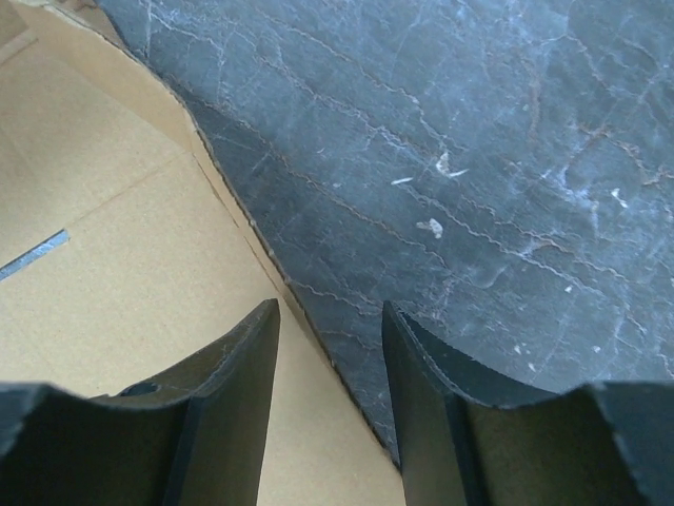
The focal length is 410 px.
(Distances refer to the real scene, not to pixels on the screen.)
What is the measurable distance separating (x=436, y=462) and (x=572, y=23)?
165 millimetres

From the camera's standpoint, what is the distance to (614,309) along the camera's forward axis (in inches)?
6.79

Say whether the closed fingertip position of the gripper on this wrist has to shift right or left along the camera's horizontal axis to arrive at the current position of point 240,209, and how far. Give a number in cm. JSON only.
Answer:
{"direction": "left", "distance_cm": 3.5}

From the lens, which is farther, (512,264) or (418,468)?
(512,264)

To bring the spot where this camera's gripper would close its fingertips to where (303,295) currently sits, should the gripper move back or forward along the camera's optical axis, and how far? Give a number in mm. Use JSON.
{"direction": "forward", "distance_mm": 19}

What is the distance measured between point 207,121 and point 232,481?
125 mm

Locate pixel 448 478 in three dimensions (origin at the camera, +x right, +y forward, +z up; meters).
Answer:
(0.018, 0.066, -0.036)

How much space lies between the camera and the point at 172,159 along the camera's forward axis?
15.8 centimetres

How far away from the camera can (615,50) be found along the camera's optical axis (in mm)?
156

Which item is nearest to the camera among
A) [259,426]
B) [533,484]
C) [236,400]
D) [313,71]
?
[533,484]

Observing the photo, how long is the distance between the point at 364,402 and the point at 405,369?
86 millimetres

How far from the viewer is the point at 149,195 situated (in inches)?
6.30

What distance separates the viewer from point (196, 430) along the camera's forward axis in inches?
2.37

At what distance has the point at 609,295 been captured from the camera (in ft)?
0.563

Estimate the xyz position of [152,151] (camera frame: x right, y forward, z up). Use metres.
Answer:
(-0.070, 0.158, 0.040)

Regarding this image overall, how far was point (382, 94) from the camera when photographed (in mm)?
157

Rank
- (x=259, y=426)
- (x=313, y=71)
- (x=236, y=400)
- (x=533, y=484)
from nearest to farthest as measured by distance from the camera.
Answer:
(x=533, y=484)
(x=236, y=400)
(x=259, y=426)
(x=313, y=71)

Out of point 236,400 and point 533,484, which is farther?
point 236,400

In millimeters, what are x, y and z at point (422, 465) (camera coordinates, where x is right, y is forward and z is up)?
(18, 82, -42)

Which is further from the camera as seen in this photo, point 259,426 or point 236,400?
point 259,426

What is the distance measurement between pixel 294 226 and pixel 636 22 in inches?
5.97

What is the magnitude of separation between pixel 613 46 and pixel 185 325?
0.200 meters

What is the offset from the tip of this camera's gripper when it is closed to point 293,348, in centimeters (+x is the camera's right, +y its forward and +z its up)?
(-1.5, 2.2, -1.8)

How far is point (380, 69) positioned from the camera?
155 millimetres

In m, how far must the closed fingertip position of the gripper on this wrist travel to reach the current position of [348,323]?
0.024

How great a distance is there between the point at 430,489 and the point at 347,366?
9.6cm

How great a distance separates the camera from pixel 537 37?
0.508 feet
